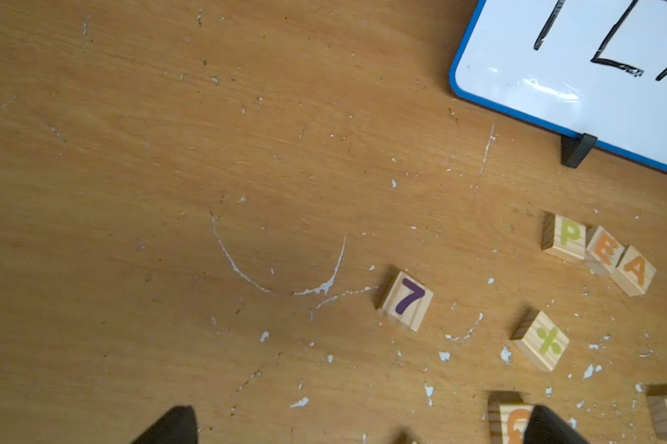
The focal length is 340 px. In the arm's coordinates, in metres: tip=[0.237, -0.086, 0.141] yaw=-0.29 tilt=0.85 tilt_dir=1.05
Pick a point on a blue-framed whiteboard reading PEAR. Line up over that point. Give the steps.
Blue-framed whiteboard reading PEAR: at (646, 35)
Where the gripper would land: (295, 387)
Gap right in the picture: about 0.252 m
Gap up in the picture: about 0.238 m
Picture right, in the arm's axes = (cos(yaw), sin(yaw)) = (cos(-0.29), sin(-0.29)) = (0.958, -0.286)
Picture up, in the arm's axes = (-sin(yaw), cos(yaw)) = (0.286, 0.958)
Move = gap right * picture right + gap up * picture up = 0.252 * (0.958, -0.286) + 0.238 * (0.286, 0.958) = (0.309, 0.156) m
New position = tip + move = (0.237, -0.086) + (0.309, 0.156) = (0.546, 0.070) m
Distance to move = sqrt(0.309^2 + 0.156^2) = 0.346 m
Lined up before the move (within 0.02 m)? 0.346 >= 0.02, so no
